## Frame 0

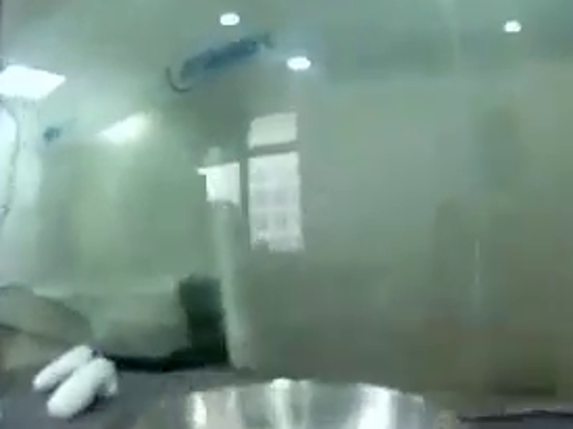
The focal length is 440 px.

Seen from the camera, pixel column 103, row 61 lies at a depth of 93.1 cm.
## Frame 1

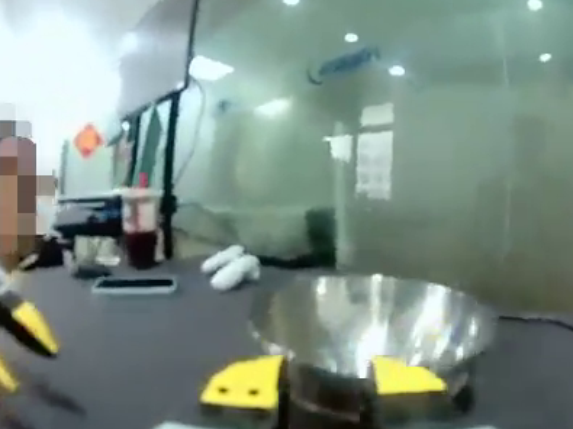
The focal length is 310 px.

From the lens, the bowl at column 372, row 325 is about 28.6 cm away.
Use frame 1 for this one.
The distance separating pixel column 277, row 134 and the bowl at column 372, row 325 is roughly 73.5 cm.
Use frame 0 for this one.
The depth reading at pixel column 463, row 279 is 51.8 cm.
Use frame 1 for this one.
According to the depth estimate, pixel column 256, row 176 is 100.8 cm from the camera.
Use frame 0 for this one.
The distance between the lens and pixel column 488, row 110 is 50.4 cm.
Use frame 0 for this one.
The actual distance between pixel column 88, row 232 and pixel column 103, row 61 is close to 40.8 cm.
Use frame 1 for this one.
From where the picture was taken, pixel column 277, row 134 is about 91.6 cm away.
